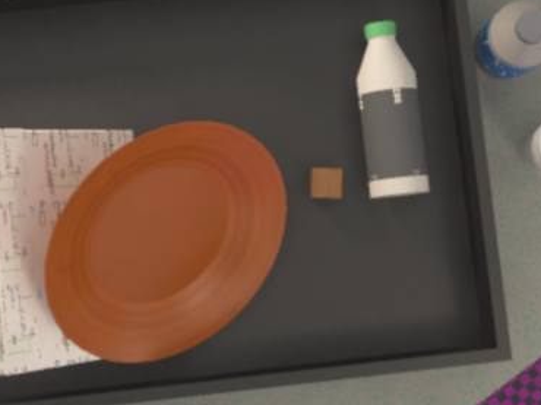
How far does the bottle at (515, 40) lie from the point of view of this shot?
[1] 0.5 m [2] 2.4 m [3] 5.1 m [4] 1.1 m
4
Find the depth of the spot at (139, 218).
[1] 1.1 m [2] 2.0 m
1
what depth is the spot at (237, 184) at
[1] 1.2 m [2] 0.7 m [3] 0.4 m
1
